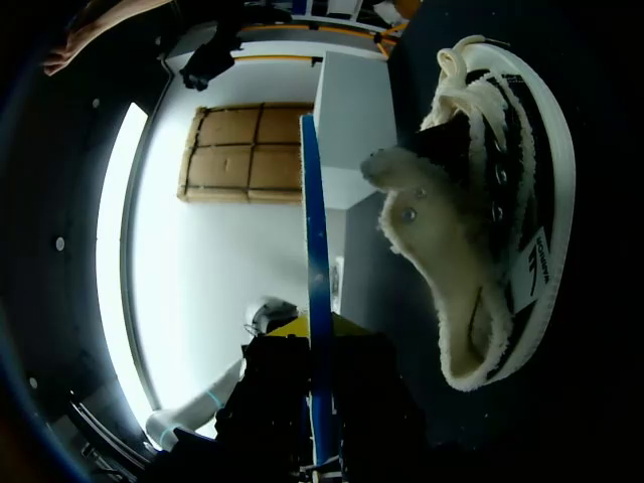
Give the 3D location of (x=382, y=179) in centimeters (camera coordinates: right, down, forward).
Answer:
(3.0, -2.9, 9.9)

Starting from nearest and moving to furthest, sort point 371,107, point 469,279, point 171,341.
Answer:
1. point 469,279
2. point 371,107
3. point 171,341

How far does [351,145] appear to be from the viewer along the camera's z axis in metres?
0.322

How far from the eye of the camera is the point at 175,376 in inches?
52.61

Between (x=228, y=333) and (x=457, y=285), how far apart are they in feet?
5.582

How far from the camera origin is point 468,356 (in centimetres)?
11.0

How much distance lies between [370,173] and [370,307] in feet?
1.223

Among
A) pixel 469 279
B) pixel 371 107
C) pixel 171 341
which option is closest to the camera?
pixel 469 279

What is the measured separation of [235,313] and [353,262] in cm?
123.7

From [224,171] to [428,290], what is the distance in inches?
59.07

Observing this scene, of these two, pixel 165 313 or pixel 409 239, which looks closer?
pixel 409 239

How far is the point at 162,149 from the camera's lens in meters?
1.441

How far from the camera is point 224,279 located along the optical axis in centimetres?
144.8

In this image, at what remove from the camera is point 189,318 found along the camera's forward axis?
1399mm

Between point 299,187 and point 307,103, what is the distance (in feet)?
2.341

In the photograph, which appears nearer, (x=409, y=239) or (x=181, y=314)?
(x=409, y=239)

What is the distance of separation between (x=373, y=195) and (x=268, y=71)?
1.902 metres

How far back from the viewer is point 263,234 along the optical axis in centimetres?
148.5

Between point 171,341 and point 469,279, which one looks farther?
point 171,341

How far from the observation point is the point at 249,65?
4.913ft

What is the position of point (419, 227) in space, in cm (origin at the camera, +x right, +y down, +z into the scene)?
(6.3, -0.7, 12.6)

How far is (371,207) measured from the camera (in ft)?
1.510

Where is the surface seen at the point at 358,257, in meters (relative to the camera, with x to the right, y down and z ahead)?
(0.096, 0.048, 0.534)
